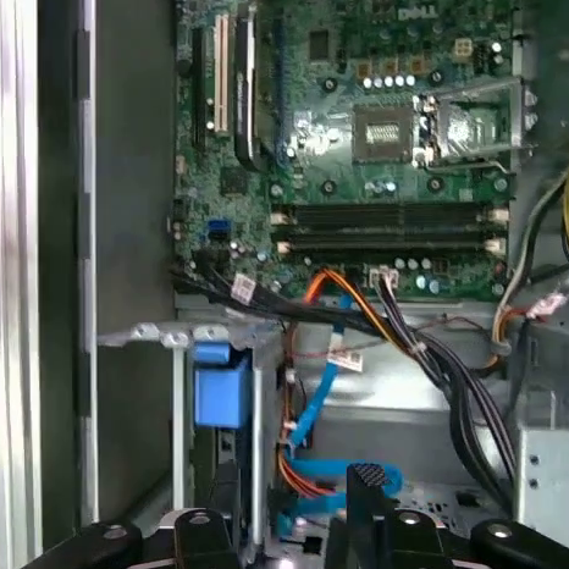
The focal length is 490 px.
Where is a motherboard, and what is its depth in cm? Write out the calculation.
Pixel: (347, 128)
Endpoints: (177, 150), (513, 150)
Size in the image = 513 - 177 = 336 px
Real size ~ 24.2 cm
Distance from the camera = focal length * real size / size in the image = 490 * 24.2 / 336 = 35.3 cm
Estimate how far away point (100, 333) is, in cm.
24.0
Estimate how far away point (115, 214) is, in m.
0.264
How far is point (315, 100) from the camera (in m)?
0.357
